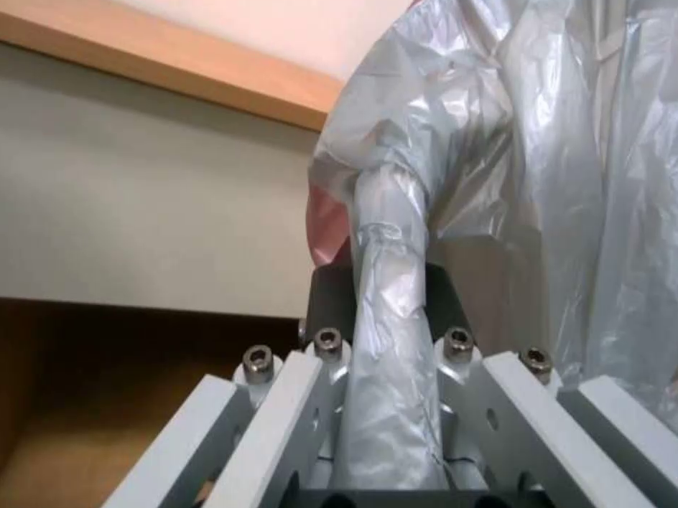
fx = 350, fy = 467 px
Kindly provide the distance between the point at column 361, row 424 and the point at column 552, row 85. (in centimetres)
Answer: 11.7 centimetres.
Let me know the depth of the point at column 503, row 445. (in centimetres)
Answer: 7.7 centimetres.
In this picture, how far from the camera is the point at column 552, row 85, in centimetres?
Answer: 13.0 centimetres.
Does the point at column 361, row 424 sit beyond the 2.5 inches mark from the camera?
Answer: Yes.
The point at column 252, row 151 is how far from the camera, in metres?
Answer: 0.277 metres.
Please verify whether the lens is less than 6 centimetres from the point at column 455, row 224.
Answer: No.
